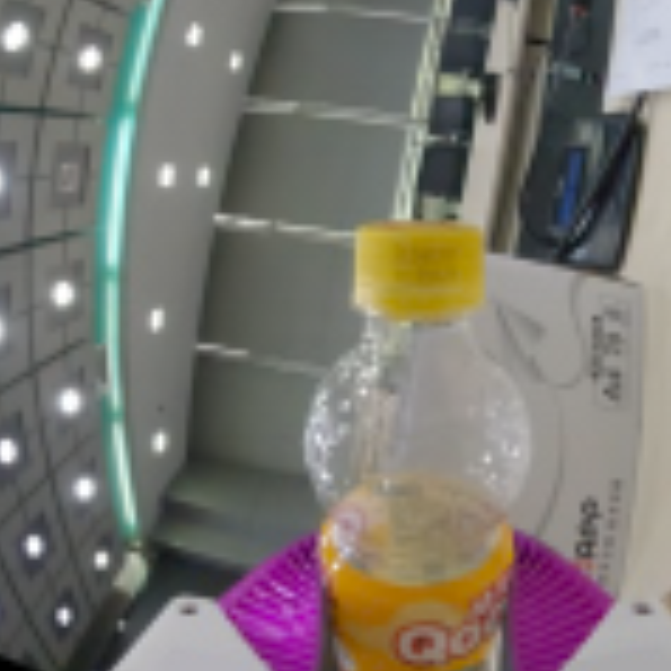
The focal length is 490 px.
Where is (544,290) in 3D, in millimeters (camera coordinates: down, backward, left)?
(-43, -424, -190)

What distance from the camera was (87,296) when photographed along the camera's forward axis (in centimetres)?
312.1

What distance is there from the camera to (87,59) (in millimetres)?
2323

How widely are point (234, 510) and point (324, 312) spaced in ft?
7.302

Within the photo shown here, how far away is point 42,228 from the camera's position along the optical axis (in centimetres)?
244.2

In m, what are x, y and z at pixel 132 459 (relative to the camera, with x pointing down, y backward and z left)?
(1.066, -4.010, 1.832)

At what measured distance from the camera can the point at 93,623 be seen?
3.263m

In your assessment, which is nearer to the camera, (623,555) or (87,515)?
(623,555)

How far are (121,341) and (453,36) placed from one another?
14.086ft

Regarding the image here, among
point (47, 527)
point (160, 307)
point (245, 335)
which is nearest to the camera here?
point (47, 527)

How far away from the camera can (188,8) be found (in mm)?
3207

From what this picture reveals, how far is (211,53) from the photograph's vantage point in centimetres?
392.7

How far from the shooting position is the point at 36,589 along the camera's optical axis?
2485 millimetres

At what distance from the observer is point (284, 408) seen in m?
5.362

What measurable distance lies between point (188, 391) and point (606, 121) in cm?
526.3

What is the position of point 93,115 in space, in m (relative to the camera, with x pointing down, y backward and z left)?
(-1.376, -2.632, 1.609)

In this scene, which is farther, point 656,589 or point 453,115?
point 453,115

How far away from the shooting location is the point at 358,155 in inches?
197.37

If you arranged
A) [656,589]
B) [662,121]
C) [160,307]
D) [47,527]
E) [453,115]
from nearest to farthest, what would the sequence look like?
[656,589] → [662,121] → [47,527] → [160,307] → [453,115]

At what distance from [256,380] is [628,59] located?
5.134m

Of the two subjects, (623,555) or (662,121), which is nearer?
(623,555)

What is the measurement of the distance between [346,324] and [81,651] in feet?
13.641

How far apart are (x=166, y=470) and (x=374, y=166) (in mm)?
3860
